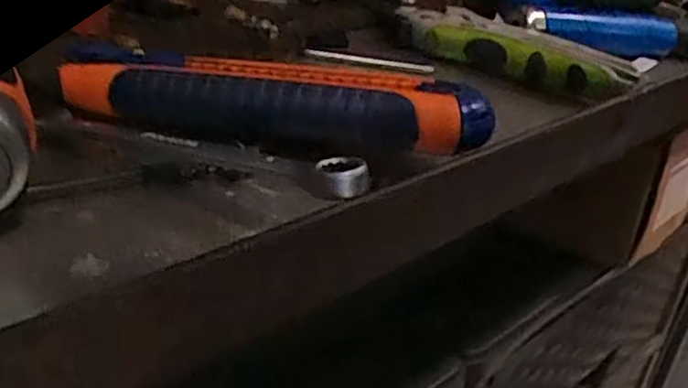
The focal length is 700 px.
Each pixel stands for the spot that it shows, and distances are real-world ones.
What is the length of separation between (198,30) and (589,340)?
31.6cm

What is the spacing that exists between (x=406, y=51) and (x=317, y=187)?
0.596 feet

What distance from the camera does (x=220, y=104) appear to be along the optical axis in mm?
220

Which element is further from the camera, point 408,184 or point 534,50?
point 534,50

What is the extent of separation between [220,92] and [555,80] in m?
0.16

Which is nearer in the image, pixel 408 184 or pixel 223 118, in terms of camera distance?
pixel 408 184

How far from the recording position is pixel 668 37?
397 millimetres

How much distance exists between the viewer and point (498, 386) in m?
0.37

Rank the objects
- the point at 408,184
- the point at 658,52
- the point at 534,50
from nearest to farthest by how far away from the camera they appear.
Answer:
1. the point at 408,184
2. the point at 534,50
3. the point at 658,52

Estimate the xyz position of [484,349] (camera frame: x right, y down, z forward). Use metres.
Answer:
(0.068, 0.075, 0.339)

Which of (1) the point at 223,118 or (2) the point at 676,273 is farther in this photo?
(2) the point at 676,273

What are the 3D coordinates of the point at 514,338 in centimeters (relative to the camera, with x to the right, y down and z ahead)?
(8.8, 7.5, 36.3)

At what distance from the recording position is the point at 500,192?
0.727 ft

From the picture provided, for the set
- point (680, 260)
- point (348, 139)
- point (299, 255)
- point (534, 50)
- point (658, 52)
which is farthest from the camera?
point (680, 260)

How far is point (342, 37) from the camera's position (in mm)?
339

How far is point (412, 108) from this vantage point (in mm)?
211

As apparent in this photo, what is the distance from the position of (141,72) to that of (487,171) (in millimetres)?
113

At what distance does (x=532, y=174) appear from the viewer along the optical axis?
0.23 meters

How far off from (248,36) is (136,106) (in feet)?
0.31

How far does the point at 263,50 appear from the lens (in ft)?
1.03

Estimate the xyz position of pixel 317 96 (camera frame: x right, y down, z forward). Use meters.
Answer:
(-0.008, -0.030, 0.215)

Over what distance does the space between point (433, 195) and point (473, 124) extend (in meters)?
0.04

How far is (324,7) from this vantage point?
0.37m
